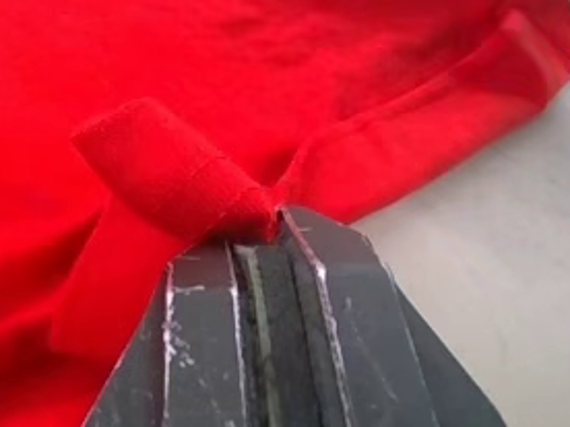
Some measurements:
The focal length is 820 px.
the spot at (484, 153) camera distance: 31 cm
the spot at (286, 52) camera distance: 29 cm
spatial distance the spot at (104, 17) to the spot at (319, 81): 8 cm
the spot at (486, 194) depth: 29 cm
